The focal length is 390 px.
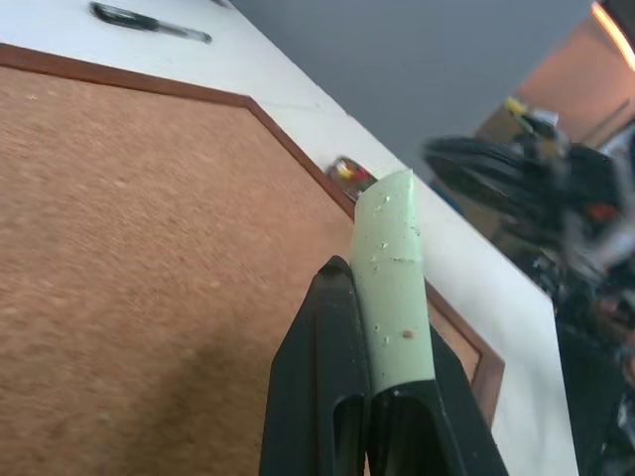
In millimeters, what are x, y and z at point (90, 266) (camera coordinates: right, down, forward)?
(-77, 9, 131)

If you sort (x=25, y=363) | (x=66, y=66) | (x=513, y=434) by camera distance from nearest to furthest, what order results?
(x=25, y=363)
(x=66, y=66)
(x=513, y=434)

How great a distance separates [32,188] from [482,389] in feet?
0.812

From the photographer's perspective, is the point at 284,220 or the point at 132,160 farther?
the point at 284,220

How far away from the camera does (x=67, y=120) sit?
0.178m

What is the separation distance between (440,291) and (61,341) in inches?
11.49

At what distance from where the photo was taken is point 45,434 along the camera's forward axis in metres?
0.092

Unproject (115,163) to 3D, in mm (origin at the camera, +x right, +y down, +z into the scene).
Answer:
(-92, -36, 176)

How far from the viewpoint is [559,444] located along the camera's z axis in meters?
0.282

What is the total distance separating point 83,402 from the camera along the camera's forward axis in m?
0.101

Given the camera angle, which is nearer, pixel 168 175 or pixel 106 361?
pixel 106 361

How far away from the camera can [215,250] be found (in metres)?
0.175

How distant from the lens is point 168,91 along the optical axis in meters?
0.257

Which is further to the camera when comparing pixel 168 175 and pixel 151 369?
pixel 168 175

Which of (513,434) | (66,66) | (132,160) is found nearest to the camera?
(132,160)

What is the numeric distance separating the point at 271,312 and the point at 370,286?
0.101m

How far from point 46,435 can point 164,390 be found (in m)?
0.031

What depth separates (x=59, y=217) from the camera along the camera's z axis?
0.137 meters

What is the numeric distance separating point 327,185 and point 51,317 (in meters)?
0.226

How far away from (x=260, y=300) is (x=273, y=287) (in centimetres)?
1.3

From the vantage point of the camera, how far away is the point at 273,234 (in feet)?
0.699

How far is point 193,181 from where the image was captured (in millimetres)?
202

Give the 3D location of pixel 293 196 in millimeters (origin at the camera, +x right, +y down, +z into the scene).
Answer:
(-16, -30, 262)
